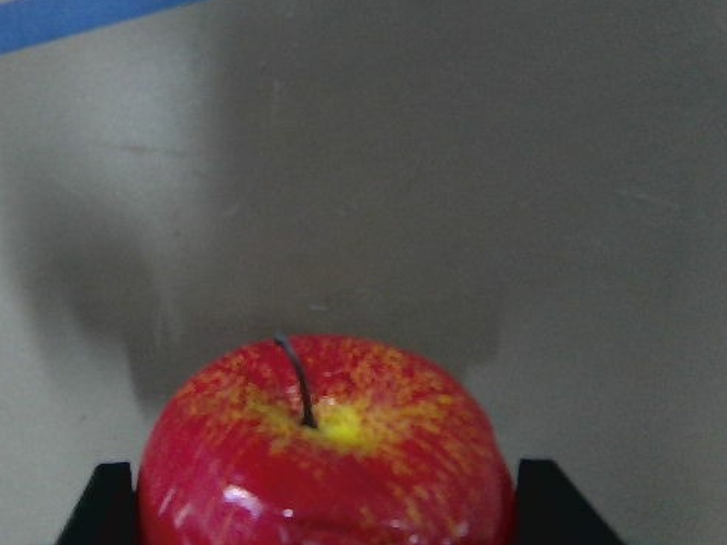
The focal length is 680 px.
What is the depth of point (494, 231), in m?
0.163
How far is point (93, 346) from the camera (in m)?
0.172
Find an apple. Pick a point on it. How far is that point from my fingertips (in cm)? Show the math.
Where the fingertips would meet: pixel (328, 475), depth ≈ 16.0 cm
Apple: pixel (312, 457), depth ≈ 12.4 cm
Forward = object depth - fingertip depth = 12.4 - 16.0 = -3.6 cm
Right of the fingertips ≈ -0.6 cm
Down from the fingertips ≈ -1.7 cm
Total distance = sqrt(forward^2 + right^2 + down^2) = sqrt((-3.6)^2 + (-0.6)^2 + (-1.7)^2) = 4.0 cm
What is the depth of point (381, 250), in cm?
16.5
